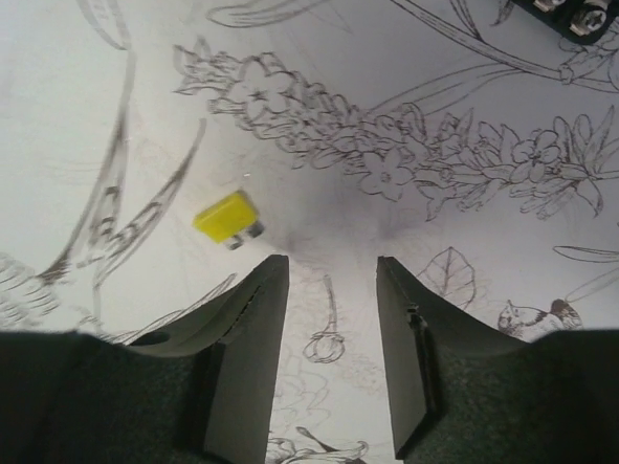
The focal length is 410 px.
**Question:** The tiny yellow fuse, left of the hand or right of it?
**Answer:** Confirmed: left.

**Question:** What distance along the pointing axis separates the jaws from the tiny yellow fuse? No need to be exact.
**Answer:** Approximately 1 centimeter.

